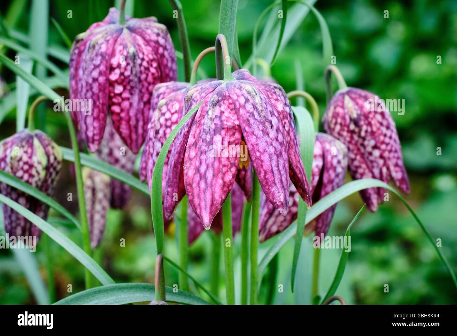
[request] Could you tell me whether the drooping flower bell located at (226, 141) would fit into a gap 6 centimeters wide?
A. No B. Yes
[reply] B
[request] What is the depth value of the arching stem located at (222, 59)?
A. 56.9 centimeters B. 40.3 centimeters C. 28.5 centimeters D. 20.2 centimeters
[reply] D
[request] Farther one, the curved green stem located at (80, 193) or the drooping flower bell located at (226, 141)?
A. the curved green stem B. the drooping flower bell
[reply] A
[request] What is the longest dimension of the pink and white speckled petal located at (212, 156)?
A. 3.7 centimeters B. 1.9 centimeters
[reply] A
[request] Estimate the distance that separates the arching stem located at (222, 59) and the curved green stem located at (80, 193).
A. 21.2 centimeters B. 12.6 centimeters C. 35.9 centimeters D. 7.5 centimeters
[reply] D
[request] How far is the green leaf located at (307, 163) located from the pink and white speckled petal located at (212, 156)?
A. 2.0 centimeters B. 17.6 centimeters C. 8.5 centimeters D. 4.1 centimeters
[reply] D
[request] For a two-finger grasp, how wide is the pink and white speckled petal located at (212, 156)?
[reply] 1.3 centimeters.
